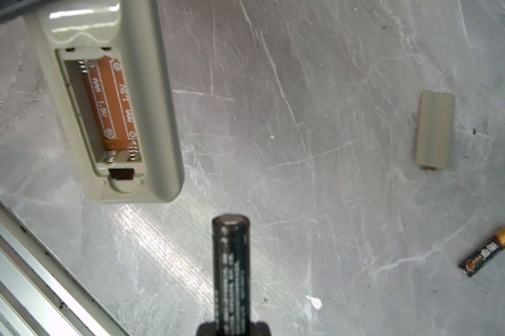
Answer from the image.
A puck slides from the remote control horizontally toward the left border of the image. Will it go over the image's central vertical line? no
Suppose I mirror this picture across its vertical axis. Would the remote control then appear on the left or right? right
